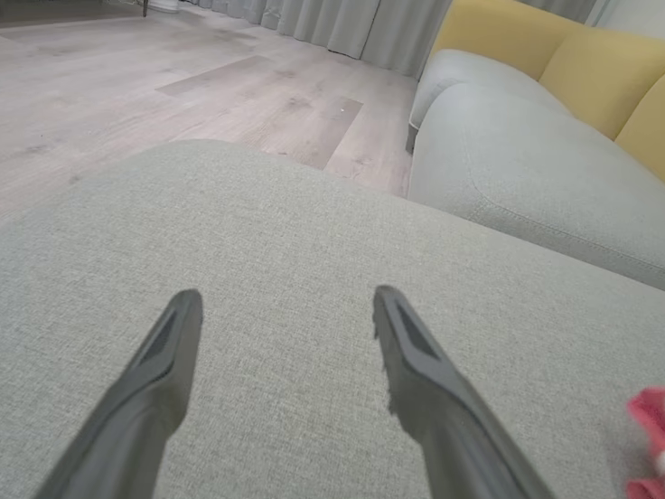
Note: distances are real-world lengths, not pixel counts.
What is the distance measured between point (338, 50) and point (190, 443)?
401.8cm

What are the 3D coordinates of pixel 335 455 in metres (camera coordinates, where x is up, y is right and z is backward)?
(-0.098, 0.001, -0.207)

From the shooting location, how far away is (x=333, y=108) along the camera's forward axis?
7.273 feet

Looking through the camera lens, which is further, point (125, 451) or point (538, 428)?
point (538, 428)

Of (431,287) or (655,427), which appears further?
(431,287)

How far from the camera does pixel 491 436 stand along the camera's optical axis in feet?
0.224

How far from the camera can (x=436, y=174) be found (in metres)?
0.937

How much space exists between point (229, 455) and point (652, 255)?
0.740 m

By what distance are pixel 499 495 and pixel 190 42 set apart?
2876mm

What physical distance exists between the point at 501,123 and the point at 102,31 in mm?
2090

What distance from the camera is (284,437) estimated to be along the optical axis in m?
0.206

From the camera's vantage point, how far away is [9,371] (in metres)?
0.190

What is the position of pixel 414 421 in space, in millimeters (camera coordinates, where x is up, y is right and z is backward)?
(-32, 15, -81)

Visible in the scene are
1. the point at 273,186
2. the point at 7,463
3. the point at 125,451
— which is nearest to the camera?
the point at 125,451

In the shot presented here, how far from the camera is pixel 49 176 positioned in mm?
968

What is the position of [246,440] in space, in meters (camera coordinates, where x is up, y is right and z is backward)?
(-0.089, -0.040, -0.199)

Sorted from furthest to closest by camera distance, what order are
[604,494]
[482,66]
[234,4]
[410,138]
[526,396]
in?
[234,4] > [482,66] > [410,138] > [526,396] > [604,494]

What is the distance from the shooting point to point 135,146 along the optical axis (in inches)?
48.44

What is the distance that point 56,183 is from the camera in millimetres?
954

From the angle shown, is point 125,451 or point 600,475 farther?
point 600,475

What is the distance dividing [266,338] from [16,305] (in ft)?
0.460

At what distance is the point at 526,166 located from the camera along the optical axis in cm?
82.4

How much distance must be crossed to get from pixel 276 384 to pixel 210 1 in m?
4.305
